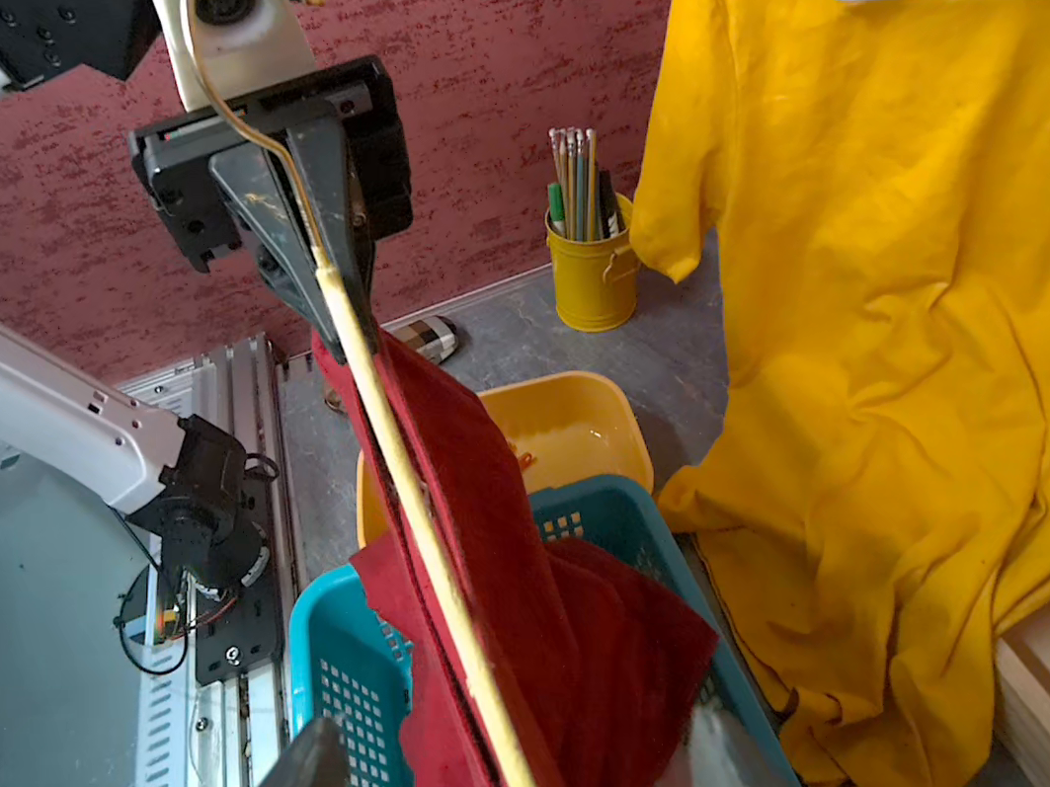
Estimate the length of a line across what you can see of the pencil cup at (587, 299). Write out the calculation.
Real span ≈ 9.9 cm
Edge pixels: (585, 331), (593, 242)
Span in the image = √((593 − 585)² + (331 − 242)²) = 89 px
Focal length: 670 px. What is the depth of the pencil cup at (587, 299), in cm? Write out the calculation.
Distance from the camera = focal length × real span / span in the image = 670 × 9.9 / 89 = 74.5 cm
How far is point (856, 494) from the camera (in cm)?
50.0
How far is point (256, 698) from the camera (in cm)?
53.2
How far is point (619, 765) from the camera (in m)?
0.37
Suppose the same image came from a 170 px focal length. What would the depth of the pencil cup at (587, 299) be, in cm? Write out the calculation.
Distance from the camera = focal length × real span / span in the image = 170 × 9.9 / 89 = 18.9 cm
